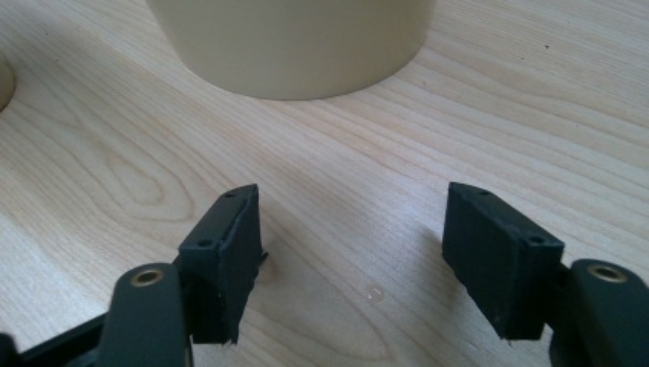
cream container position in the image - (291, 46)
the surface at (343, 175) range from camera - 4.8 in
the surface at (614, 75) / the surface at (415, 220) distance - 4.9 in
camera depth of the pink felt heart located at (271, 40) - not in view
